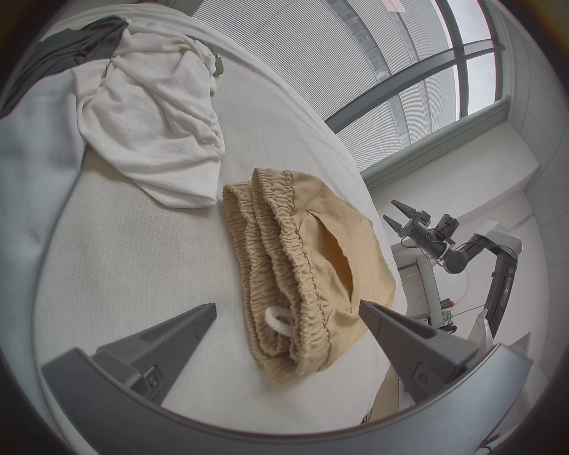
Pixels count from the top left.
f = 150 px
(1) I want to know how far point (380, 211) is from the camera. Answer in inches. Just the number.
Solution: 69.4
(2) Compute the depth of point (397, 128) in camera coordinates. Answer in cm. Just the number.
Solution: 113.9
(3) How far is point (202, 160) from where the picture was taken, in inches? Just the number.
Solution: 4.4
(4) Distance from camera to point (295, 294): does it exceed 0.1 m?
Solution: no
